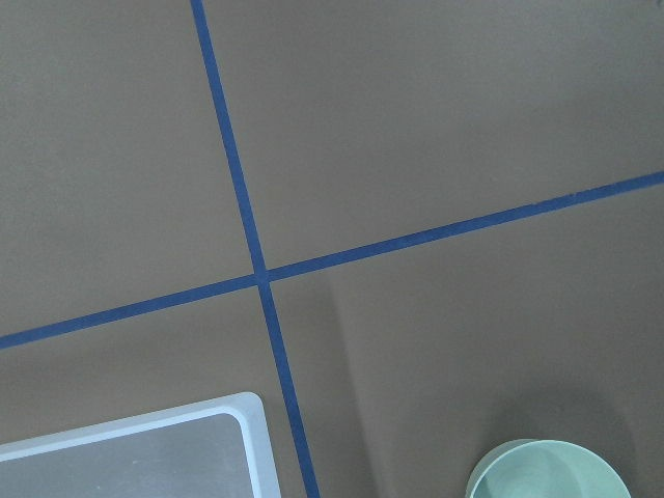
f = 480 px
From where the picture was taken, point column 418, row 145 is about 40.4 centimeters away.
From the viewpoint of this photo, point column 306, row 123 is 40.8 centimeters away.
Measured from the camera, point column 7, row 230 is 40.4 centimeters away.
The camera is separated from point column 363, row 313 by 39.2 centimeters.
The estimated depth of point column 38, row 405 from the camera is 38.9 centimeters.
By my estimate, point column 240, row 380 is 38.7 centimeters from the camera.
Point column 618, row 94 appears at a camera distance of 40.5 centimeters.
